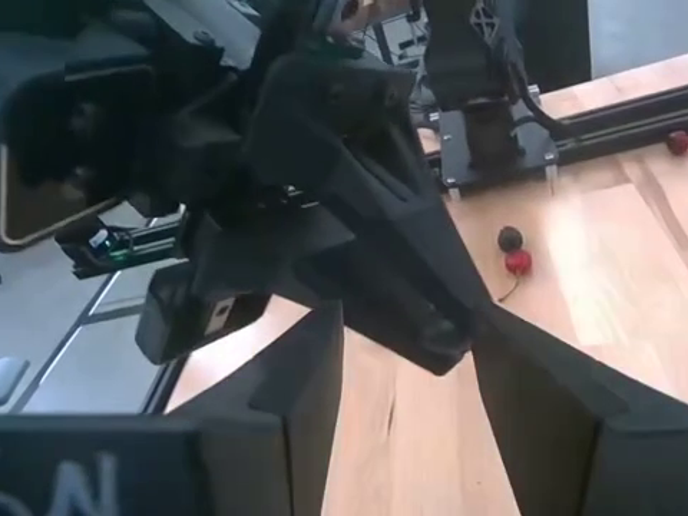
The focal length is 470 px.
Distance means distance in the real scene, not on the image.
Pixel (336,492) and pixel (337,271) sit about 9.5 inches from each other.
Of pixel (579,197) and pixel (328,156), the one sitting further away is pixel (579,197).
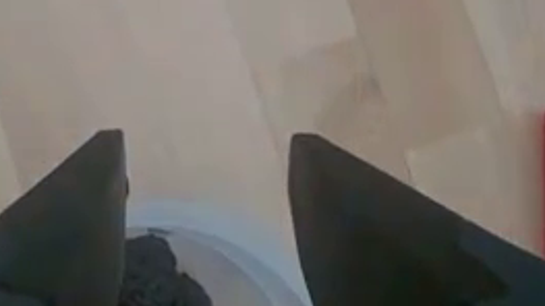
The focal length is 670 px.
Pixel (67,242) and pixel (338,77) sit about 8.1 inches from each other.
Of pixel (409,302) and pixel (506,25), the one sitting further away is pixel (506,25).
